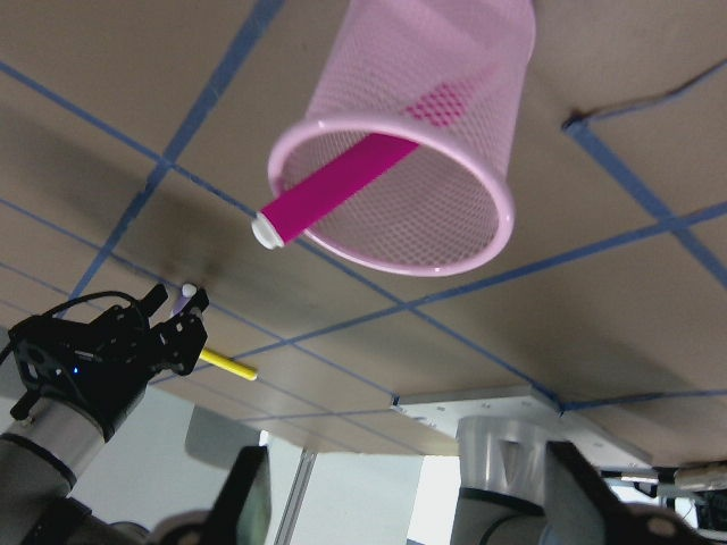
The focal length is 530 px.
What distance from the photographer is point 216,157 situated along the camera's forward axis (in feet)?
1.185

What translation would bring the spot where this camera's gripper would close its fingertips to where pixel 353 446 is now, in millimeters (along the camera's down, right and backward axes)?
(359, -49, -1077)

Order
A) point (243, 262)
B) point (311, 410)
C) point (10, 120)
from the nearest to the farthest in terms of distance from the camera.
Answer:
point (10, 120) → point (243, 262) → point (311, 410)

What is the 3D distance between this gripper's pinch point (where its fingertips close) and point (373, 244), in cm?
10.0

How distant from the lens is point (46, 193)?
48.3 centimetres

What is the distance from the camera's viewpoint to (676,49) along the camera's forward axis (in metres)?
0.210

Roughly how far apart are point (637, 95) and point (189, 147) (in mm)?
274

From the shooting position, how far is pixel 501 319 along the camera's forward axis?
464 millimetres

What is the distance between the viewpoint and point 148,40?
0.926 ft

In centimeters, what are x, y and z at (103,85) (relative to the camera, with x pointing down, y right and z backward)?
(-11.4, -16.5, -32.5)

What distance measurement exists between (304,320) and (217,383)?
20.02 inches

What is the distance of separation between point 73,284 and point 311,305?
36.8 centimetres

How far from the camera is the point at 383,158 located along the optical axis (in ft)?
0.648

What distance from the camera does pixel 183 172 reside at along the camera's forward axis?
388mm

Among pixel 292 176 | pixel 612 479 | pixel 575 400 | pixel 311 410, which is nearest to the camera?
pixel 292 176

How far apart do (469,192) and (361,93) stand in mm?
80

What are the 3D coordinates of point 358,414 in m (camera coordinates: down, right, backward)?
(0.261, -0.021, -0.937)

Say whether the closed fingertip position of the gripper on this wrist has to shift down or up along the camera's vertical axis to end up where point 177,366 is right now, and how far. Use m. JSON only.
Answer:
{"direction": "down", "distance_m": 0.037}

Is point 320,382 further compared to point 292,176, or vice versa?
point 320,382

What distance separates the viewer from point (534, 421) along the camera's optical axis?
64.7 cm

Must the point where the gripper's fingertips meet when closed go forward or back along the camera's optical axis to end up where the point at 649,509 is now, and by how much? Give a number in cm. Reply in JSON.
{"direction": "back", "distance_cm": 4.9}

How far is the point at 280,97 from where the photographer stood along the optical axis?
0.294 metres

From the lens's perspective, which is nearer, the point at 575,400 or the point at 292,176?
the point at 292,176

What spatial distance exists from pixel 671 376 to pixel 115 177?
510 millimetres

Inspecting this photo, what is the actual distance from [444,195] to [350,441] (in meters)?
1.044

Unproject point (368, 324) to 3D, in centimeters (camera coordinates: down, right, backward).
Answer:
(5.8, -0.2, -55.3)

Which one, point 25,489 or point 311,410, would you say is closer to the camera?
point 25,489
